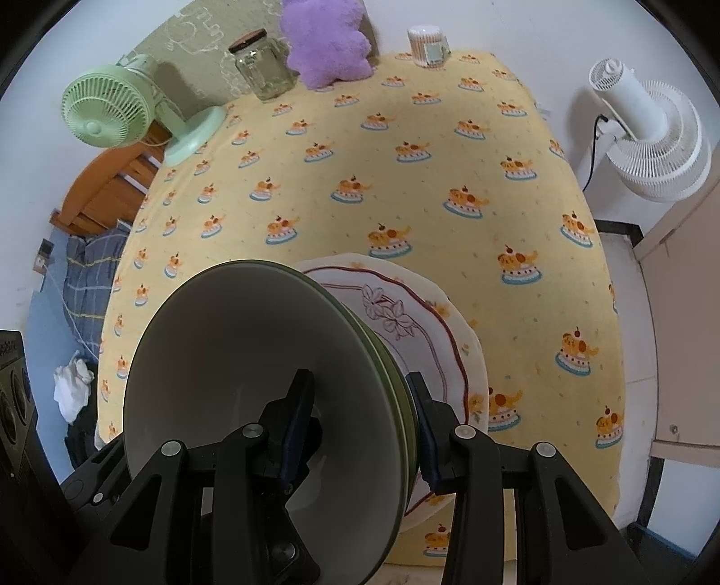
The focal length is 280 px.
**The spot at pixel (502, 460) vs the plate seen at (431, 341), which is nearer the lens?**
the spot at pixel (502, 460)

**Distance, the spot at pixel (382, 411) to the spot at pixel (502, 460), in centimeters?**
4.6 centimeters

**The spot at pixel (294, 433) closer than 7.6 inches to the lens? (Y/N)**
Y

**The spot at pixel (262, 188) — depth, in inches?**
12.1 inches

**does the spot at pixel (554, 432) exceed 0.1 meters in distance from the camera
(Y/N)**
Y

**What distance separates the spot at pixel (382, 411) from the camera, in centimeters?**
6.1 centimeters

